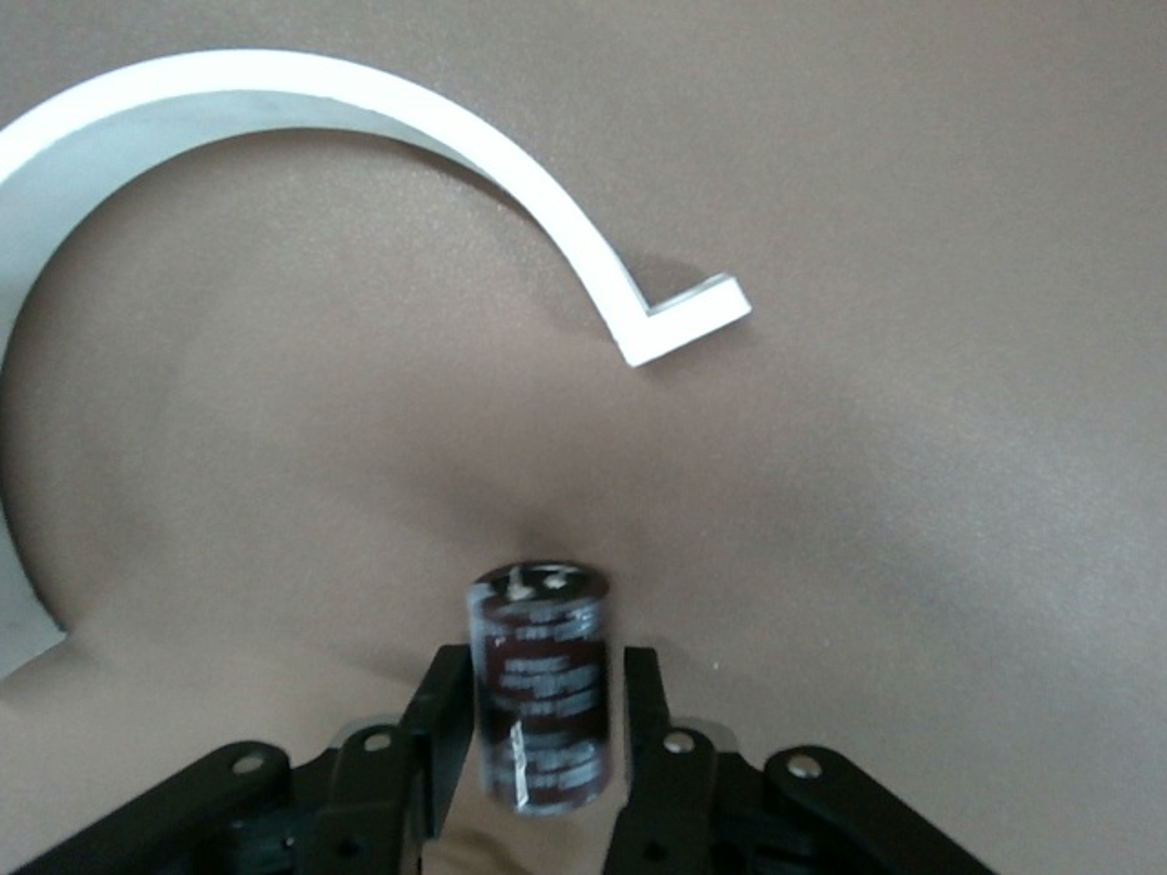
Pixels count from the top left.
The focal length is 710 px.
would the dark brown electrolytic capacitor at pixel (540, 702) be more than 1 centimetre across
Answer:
Yes
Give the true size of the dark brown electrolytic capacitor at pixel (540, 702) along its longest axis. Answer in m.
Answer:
Around 0.052 metres
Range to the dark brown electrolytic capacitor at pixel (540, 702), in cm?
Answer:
Around 14.1 centimetres
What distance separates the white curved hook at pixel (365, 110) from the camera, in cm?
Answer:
Around 13.2 centimetres
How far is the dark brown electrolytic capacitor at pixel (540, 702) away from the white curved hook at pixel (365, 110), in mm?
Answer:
Around 119 millimetres
